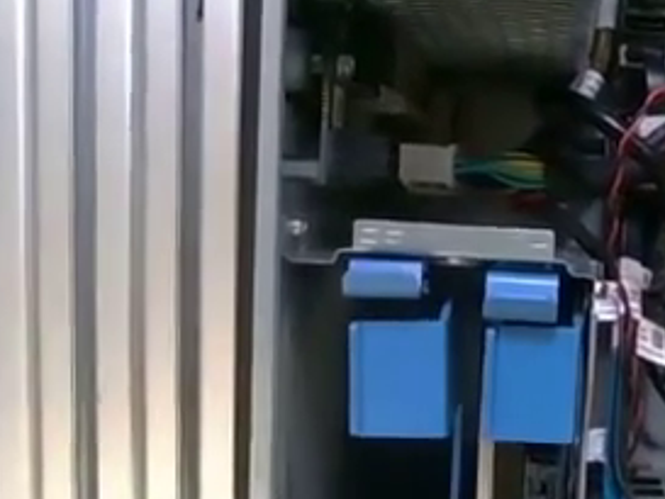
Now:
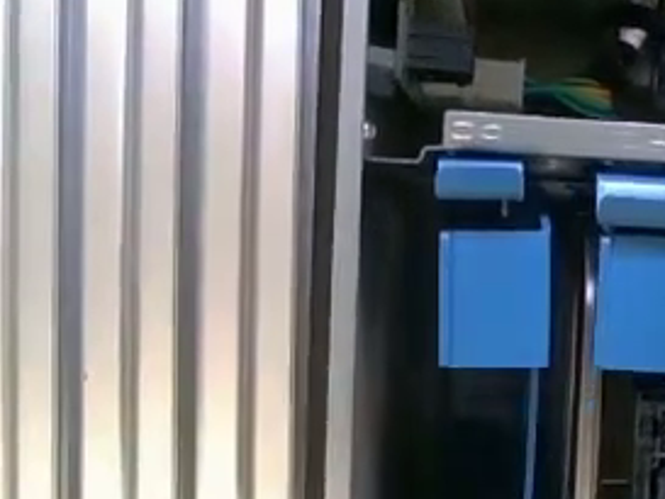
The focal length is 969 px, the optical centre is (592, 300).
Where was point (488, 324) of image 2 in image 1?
[393, 400]
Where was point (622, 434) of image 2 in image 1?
[513, 492]
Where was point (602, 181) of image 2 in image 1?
[491, 280]
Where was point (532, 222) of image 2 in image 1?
[433, 312]
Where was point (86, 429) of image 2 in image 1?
[99, 445]
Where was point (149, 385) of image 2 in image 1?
[154, 407]
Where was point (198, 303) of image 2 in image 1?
[196, 333]
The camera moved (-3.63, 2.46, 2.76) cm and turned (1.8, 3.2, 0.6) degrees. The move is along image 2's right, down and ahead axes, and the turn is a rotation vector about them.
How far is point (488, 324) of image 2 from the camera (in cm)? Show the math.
Match in image 1: (393, 400)
Lens distortion: small
With the camera's turn undone = (393, 400) rotated by (-1.8, -3.2, -0.6) degrees = (336, 435)
Disparity in x = 336 - 488 = -152 px
Pixels from centre = 336 - 592 = -256 px
Depth = (focal length × move right - pixels from centre × move ahead) / disparity = (969 × (-3.63) - (-256) × 2.76) / (-152) = (-3517.47 - (-706.56)) / (-152) = -2810.91 / (-152) = 18.5 cm
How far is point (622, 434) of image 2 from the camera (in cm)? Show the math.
Match in image 1: (513, 492)
Lens distortion: small
With the camera's turn undone = (513, 492) rotated by (-1.8, -3.2, -0.6) degrees = (460, 526)
Disparity in x = 460 - 622 = -162 px
Pixels from centre = 460 - 592 = -132 px
Depth = (focal length × move right - pixels from centre × move ahead) / disparity = (969 × (-3.63) - (-132) × 2.76) / (-162) = (-3517.47 - (-364.32)) / (-162) = -3153.15 / (-162) = 19.5 cm
